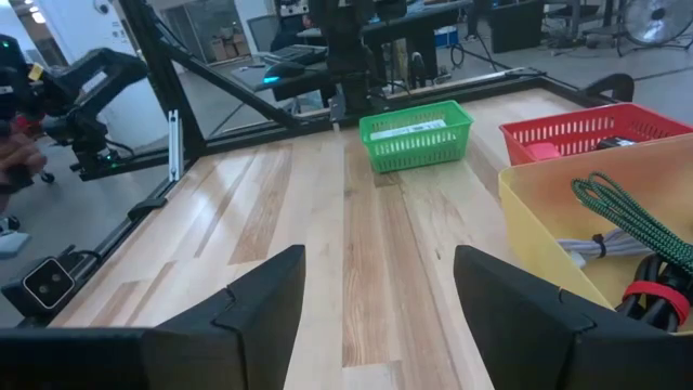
> How far do I shift left or right to line up with the translucent yellow bin seen at (651, 167), in m?
right by 0.264
> How far do I shift left or right to line up with the red strap seen at (641, 287), in m?
right by 0.182
> How far do I shift left or right to line up with the green bin seen at (413, 137), in m?
right by 0.076
> Distance from the jaw tips to the green bin seen at (413, 137) along the approach axis, in m?
0.377
> fingertips to the red strap seen at (641, 287), forward component along the approach axis only, in m?
0.097
> From the fingertips, how far forward (along the gripper axis) is the translucent yellow bin seen at (651, 167), in m?
0.210
> I want to point straight at the red strap seen at (641, 287). In my camera view, up or down?
down
